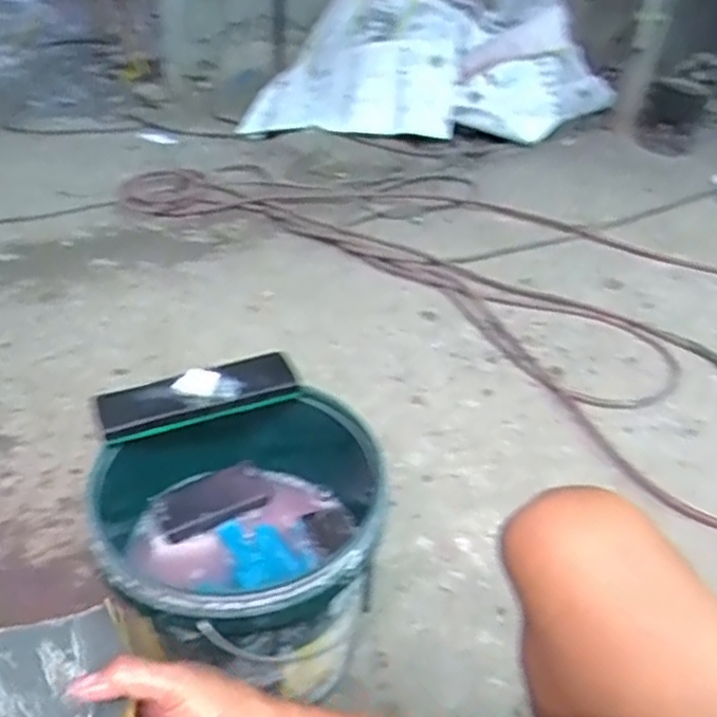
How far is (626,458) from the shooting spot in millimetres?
1292

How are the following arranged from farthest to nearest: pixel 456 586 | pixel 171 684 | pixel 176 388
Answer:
pixel 456 586 → pixel 176 388 → pixel 171 684

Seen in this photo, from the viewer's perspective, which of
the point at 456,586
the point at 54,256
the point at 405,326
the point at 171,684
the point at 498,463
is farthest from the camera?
the point at 54,256

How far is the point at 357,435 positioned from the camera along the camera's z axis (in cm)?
85.0

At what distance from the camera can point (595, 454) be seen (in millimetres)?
1298

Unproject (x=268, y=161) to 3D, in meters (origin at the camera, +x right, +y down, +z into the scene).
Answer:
(-0.278, -0.606, 2.236)

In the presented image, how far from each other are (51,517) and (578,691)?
0.883 m

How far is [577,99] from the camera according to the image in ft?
8.563

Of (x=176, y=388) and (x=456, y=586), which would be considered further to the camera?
(x=456, y=586)

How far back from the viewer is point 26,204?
6.571 ft

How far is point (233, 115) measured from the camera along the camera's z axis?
2554 millimetres

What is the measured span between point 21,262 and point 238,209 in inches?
22.84

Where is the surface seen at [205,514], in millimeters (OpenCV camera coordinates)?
(-189, 193, 899)

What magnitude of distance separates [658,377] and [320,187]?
3.792ft

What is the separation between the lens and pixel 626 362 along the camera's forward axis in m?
1.537

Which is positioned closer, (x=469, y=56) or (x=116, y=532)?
(x=116, y=532)

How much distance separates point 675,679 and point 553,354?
3.632 ft

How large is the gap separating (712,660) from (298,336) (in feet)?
3.842

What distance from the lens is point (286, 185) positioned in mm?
2206

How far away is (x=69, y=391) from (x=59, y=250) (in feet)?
2.053

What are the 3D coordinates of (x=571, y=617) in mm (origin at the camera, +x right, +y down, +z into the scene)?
(139, 169, 475)

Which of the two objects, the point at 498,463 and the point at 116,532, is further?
the point at 498,463

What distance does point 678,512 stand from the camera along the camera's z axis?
1.184 metres
